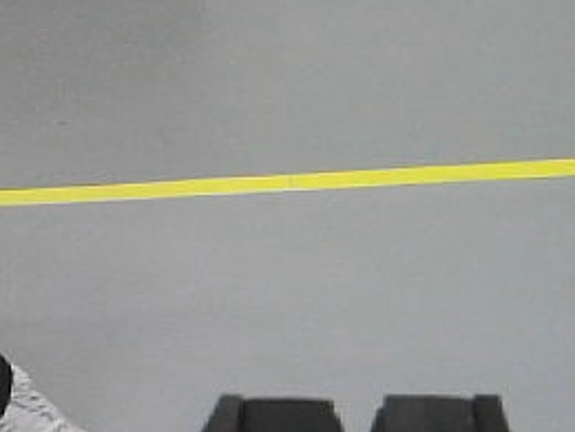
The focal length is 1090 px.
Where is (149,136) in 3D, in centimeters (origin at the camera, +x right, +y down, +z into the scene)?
(-25.9, -15.0, 208.2)

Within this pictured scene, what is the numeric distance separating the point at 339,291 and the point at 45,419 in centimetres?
48.4

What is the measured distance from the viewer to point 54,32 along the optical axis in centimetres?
254.3

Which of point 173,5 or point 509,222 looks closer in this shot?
point 509,222

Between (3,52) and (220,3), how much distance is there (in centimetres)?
50.4

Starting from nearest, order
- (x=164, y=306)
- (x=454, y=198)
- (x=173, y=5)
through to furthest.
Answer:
1. (x=164, y=306)
2. (x=454, y=198)
3. (x=173, y=5)

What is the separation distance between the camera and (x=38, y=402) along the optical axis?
1347 mm

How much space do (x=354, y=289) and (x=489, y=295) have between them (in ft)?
0.656

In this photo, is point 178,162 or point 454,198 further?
point 178,162

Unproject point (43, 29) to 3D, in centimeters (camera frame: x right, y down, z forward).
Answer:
(-56.0, -42.8, 256.1)

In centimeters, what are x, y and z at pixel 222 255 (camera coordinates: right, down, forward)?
(-10.2, 6.2, 172.7)

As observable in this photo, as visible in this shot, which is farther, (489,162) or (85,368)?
(489,162)

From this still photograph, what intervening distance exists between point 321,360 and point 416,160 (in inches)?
21.56

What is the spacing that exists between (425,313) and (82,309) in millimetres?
507

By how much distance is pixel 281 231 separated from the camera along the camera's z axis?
5.815ft

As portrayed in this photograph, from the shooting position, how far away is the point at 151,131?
209.9 cm

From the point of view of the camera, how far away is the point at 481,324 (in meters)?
1.527

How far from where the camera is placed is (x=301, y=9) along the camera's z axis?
2.535m

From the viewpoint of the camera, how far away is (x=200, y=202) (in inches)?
73.57

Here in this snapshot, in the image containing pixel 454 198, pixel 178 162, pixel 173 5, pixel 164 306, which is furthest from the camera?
pixel 173 5

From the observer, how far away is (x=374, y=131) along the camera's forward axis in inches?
79.60

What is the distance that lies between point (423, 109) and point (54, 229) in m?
0.723

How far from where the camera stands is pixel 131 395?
148.0 cm
